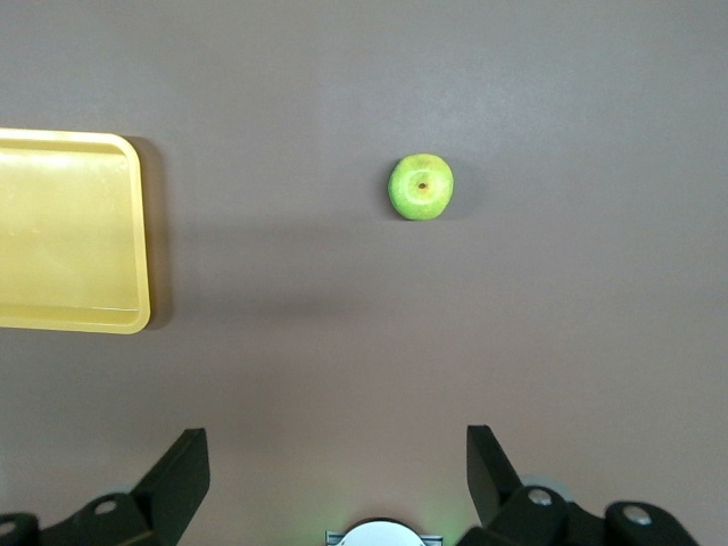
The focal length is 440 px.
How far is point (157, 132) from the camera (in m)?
0.56
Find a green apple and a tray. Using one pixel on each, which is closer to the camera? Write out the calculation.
Green apple: at (421, 181), depth ~ 49.8 cm
Tray: at (72, 215), depth ~ 58.4 cm
Depths: 49.8 < 58.4
Closer to the camera: green apple
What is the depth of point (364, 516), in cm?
69.2
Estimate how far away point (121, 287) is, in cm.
60.7
